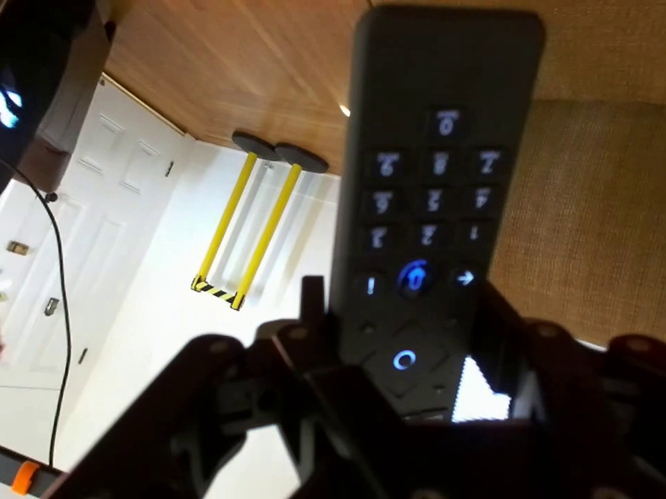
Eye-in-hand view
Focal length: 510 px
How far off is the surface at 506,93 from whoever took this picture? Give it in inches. 4.9 in
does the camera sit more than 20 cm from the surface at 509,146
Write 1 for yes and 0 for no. 0
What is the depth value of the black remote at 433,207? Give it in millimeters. 133 mm
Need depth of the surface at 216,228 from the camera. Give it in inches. 130.0 in
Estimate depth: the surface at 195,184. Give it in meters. 3.568 m
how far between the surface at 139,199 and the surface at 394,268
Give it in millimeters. 3523 mm
